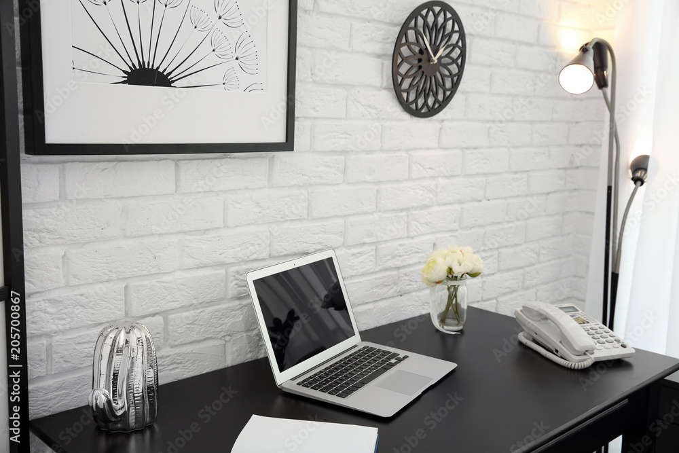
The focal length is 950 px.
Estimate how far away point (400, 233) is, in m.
2.064
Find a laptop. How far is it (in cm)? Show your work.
Location: (331, 341)
Edge pixels: (248, 274), (407, 404)
Apparent size = sqrt((407 - 248)^2 + (404 - 274)^2) = 205 px
True size: about 37.1 cm
Depth = focal length * true size / apparent size = 950 * 37.1 / 205 = 171.9 cm
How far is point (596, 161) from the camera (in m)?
2.547
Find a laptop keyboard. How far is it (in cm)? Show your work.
Location: (352, 371)
Edge pixels: (297, 384), (405, 355)
Apparent size = sqrt((405 - 297)^2 + (384 - 355)^2) = 112 px
True size: about 20.2 cm
Depth = focal length * true size / apparent size = 950 * 20.2 / 112 = 171.3 cm
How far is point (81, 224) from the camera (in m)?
1.543
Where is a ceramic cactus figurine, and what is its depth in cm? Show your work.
Location: (124, 378)
Edge pixels: (123, 430), (127, 324)
Apparent size = sqrt((127 - 123)^2 + (430 - 324)^2) = 106 px
True size: about 16.4 cm
Depth = focal length * true size / apparent size = 950 * 16.4 / 106 = 147.0 cm
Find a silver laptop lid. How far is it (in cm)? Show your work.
Location: (303, 312)
Edge pixels: (301, 257), (304, 371)
Apparent size = sqrt((304 - 301)^2 + (371 - 257)^2) = 114 px
True size: about 20.8 cm
Depth = focal length * true size / apparent size = 950 * 20.8 / 114 = 173.3 cm
